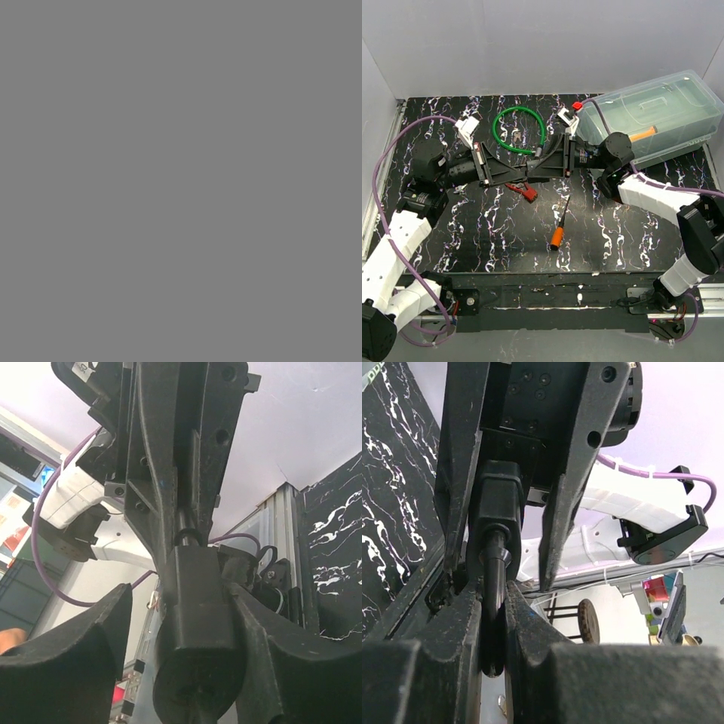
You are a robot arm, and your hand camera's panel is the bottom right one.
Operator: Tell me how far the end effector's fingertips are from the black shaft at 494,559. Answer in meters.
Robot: about 0.020 metres
